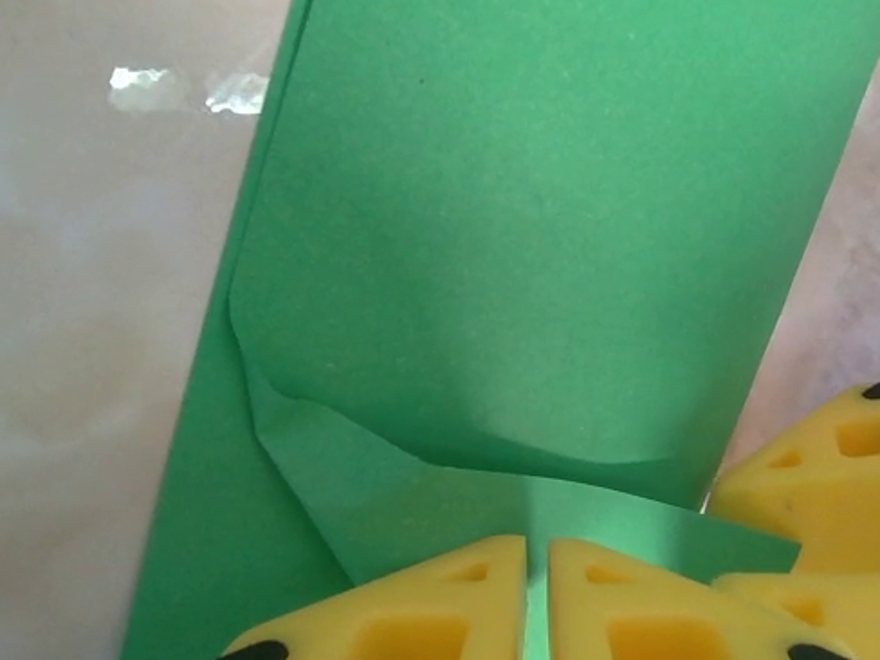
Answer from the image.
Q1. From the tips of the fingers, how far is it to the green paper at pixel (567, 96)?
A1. The fingertips are 6.1 cm from the green paper at pixel (567, 96).

